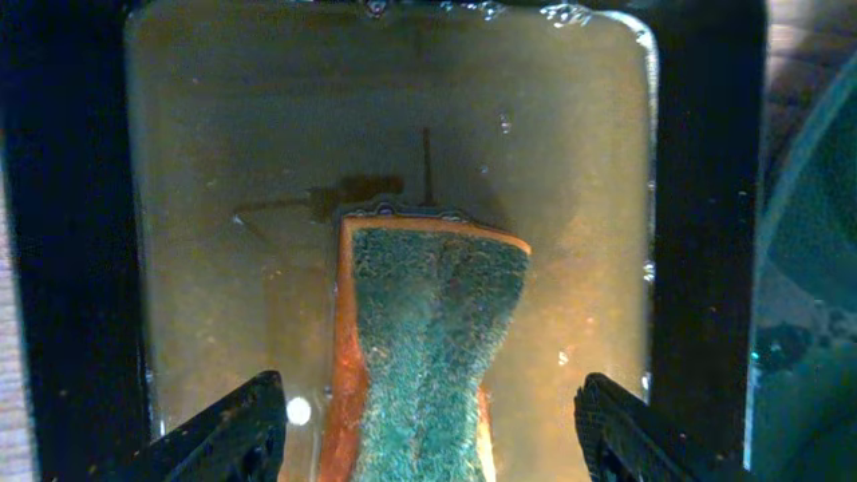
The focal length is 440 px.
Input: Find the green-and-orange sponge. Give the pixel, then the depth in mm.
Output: 429,308, 118 mm
